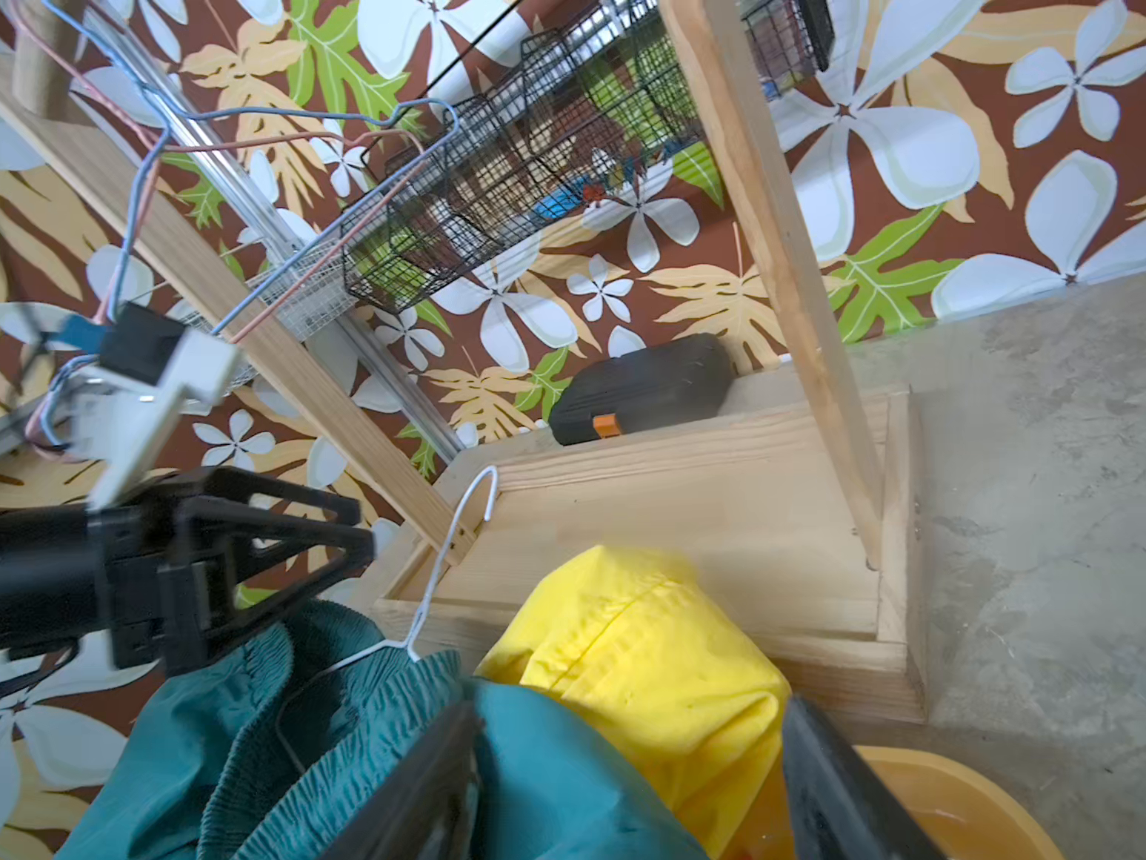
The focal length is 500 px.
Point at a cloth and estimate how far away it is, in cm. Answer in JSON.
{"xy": [620, 640], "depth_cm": 23.4}
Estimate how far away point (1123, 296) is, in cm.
42.7
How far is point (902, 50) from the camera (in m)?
0.43
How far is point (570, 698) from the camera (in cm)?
22.1
